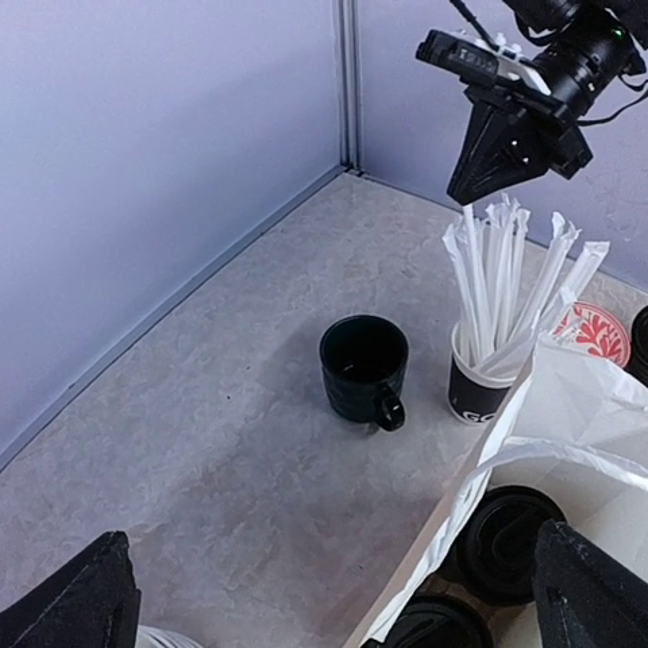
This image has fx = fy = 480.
Q1. If some code reports x(the dark glazed mug near x=366, y=366) < x(the takeout coffee cups near x=509, y=539) for this photo, which way across the image, left or right, does its x-axis run?
A) left
B) right
A1. B) right

Q2. With pixel rows counted downward from the top edge, which has the larger row number, the dark glazed mug near x=366, y=366 or the takeout coffee cups near x=509, y=539?
A) the takeout coffee cups
B) the dark glazed mug
A2. A) the takeout coffee cups

Q3. If the arm on the image's left takes whichever of the two is further left, which does it take, the takeout coffee cups near x=509, y=539 or the dark glazed mug near x=366, y=366?
A) the dark glazed mug
B) the takeout coffee cups
A3. A) the dark glazed mug

Q4. Trimming the image from the top edge downward, which of the takeout coffee cups near x=509, y=539 or the dark glazed mug near x=366, y=366 stays visible longer?
A) the dark glazed mug
B) the takeout coffee cups
A4. B) the takeout coffee cups

